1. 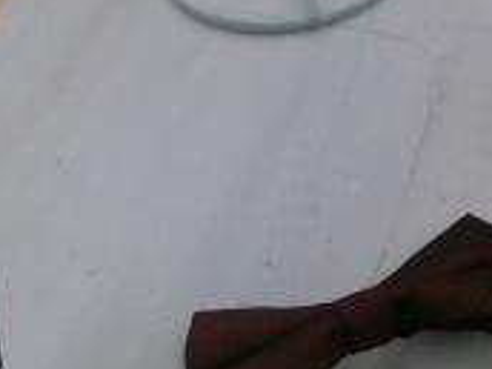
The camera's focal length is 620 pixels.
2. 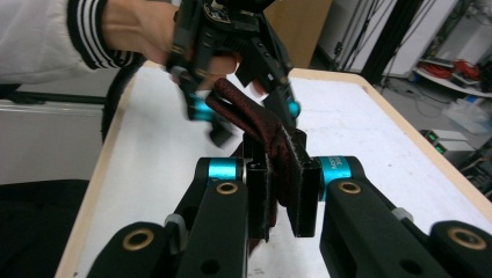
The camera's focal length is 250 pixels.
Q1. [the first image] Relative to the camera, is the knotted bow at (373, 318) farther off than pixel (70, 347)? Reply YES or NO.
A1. NO

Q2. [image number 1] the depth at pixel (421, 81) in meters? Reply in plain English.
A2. Measured from the camera, pixel (421, 81) is 0.273 metres away.

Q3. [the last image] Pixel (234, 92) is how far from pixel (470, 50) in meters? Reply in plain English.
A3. Going straight from pixel (470, 50) to pixel (234, 92) covers 3.489 metres.

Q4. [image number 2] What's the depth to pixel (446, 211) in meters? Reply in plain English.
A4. The distance from the camera to pixel (446, 211) is 0.347 metres.

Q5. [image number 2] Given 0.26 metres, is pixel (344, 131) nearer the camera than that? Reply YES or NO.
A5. NO

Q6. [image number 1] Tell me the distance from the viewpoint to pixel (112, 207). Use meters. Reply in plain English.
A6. The depth at pixel (112, 207) is 0.260 metres.

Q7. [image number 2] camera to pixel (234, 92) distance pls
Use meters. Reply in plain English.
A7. Pixel (234, 92) lies at roughly 0.100 metres from the camera.

